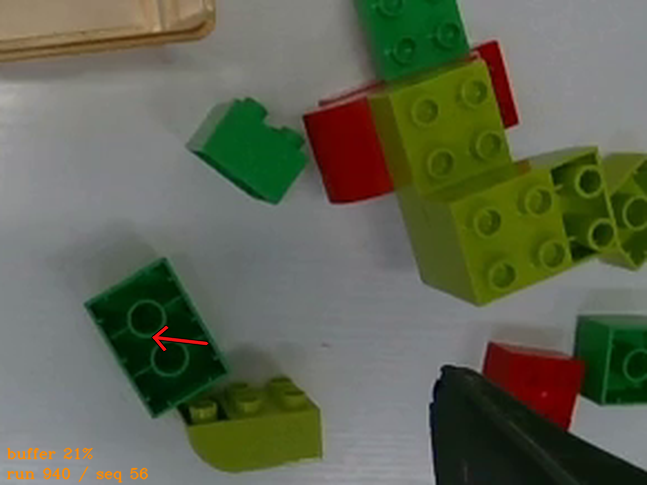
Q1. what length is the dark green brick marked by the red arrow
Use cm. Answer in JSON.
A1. {"value_cm": 4.7}

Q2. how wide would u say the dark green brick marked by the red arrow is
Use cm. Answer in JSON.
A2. {"value_cm": 3.2}

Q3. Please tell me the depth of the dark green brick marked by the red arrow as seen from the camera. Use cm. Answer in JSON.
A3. {"value_cm": 30.0}

